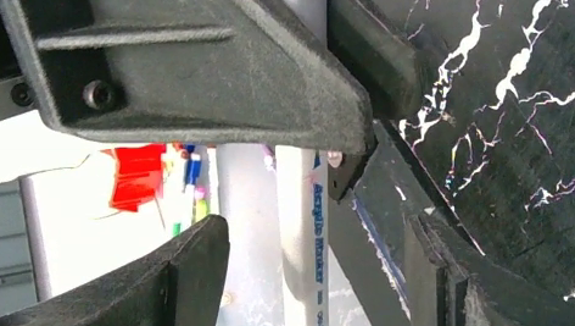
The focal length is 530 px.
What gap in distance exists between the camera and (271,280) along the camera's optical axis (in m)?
0.541

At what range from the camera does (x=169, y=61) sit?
12.3 centimetres

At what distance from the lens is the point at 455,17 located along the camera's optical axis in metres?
0.274

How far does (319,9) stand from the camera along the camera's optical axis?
0.110m

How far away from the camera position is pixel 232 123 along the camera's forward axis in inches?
4.69

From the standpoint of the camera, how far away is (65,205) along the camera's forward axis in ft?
6.823

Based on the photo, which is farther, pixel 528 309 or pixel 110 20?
pixel 110 20

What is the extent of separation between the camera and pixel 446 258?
0.102 meters

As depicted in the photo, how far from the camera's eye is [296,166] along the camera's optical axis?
0.129m

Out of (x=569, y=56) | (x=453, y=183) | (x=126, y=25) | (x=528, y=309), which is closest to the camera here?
(x=528, y=309)

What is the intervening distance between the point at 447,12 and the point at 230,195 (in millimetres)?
386

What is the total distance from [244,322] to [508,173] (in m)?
0.446

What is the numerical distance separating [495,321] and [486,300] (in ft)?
0.036

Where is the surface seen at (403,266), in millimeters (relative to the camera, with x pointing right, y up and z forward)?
(77, -68, 341)

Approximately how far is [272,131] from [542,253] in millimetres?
186

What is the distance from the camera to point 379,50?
0.110m

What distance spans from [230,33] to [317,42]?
0.018 m

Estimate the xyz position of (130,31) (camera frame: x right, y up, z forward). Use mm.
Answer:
(-34, 29, 121)

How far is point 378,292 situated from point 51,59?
0.292 m

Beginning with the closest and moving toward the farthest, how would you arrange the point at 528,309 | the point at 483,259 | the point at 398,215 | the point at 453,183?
1. the point at 528,309
2. the point at 483,259
3. the point at 453,183
4. the point at 398,215

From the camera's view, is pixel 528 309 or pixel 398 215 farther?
pixel 398 215

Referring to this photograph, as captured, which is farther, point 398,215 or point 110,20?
point 398,215

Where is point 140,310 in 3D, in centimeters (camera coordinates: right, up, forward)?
(-2.3, -2.3, 8.5)
